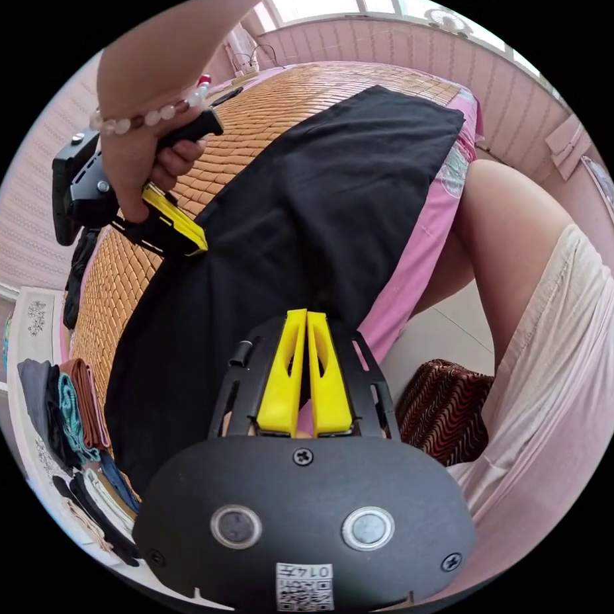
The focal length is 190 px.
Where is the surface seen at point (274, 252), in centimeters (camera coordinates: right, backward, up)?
(-3.5, -19.0, 5.8)

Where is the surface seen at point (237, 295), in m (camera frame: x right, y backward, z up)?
(-0.074, -0.188, 0.012)

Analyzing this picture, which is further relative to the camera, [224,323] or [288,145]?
[288,145]

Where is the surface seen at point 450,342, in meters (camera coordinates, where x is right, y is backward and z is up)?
(0.557, -0.585, -0.137)

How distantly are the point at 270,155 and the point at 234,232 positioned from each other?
15.9 centimetres

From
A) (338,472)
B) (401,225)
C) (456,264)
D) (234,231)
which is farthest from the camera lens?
(456,264)

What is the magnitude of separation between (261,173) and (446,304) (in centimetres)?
76.4

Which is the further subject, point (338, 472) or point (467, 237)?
point (467, 237)

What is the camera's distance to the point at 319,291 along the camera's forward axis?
170mm

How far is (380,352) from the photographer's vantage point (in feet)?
0.631

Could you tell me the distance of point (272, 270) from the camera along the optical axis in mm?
186

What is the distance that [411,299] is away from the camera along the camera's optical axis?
193mm

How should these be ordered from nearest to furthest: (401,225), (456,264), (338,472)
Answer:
1. (338,472)
2. (401,225)
3. (456,264)

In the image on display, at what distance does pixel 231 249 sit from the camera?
0.207 metres

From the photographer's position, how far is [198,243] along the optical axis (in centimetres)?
19.2

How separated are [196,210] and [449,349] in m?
0.881

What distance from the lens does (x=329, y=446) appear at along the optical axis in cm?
4.7

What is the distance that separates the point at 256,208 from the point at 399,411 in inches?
27.33

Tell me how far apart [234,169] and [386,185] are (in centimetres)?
27.3

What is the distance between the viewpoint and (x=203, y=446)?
0.146ft

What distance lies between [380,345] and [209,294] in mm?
203

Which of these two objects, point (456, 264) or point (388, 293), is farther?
point (456, 264)

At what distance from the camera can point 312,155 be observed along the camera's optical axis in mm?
218
